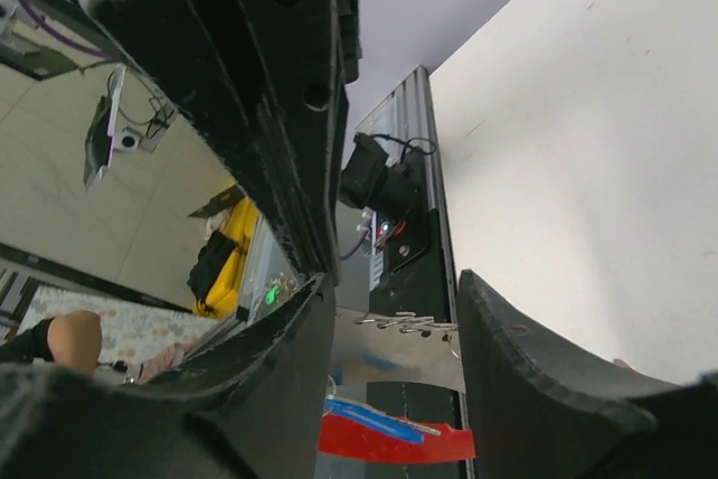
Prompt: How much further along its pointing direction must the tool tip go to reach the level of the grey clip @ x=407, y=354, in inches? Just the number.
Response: 0.2

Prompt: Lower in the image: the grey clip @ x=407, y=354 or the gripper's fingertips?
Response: the grey clip @ x=407, y=354

